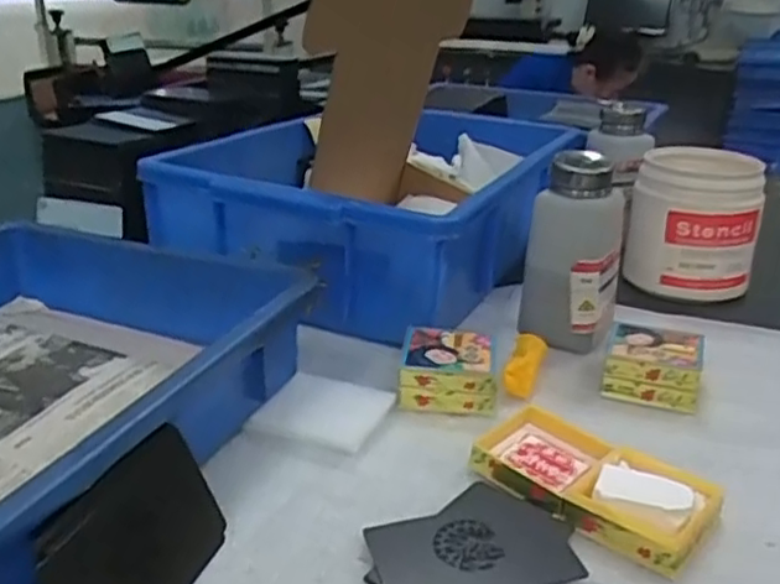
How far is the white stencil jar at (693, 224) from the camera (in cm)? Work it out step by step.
Endpoints: (693, 146), (693, 301)
Real size: about 12.4 cm
Size in pixels = 301 - 146 = 155 px
Focal length: about 790 px
Distance = focal length * real size / size in pixels = 790 * 12.4 / 155 = 63.2 cm
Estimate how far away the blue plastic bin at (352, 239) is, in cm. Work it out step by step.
Endpoints: (136, 175), (583, 146)
Real size: about 38.3 cm
Size in pixels = sqrt((583 - 136)^2 + (175 - 146)^2) = 448 px
Distance = focal length * real size / size in pixels = 790 * 38.3 / 448 = 67.5 cm
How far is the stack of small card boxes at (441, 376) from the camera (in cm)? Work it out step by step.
Endpoints: (398, 374), (495, 374)
Real size: about 5.8 cm
Size in pixels = 495 - 398 = 97 px
Distance = focal length * real size / size in pixels = 790 * 5.8 / 97 = 47.2 cm
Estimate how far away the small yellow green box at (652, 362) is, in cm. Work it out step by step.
Endpoints: (605, 358), (702, 376)
Real size: about 6.0 cm
Size in pixels = sqrt((702 - 605)^2 + (376 - 358)^2) = 99 px
Distance = focal length * real size / size in pixels = 790 * 6.0 / 99 = 47.9 cm
